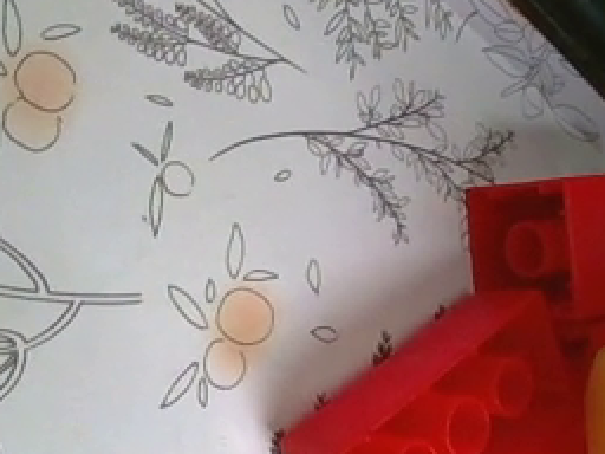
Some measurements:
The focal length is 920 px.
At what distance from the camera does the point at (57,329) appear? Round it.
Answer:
17 cm
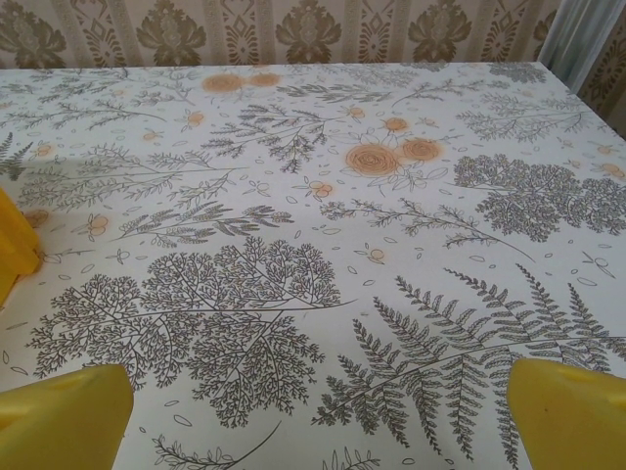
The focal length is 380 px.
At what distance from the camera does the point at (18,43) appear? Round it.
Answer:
38 cm
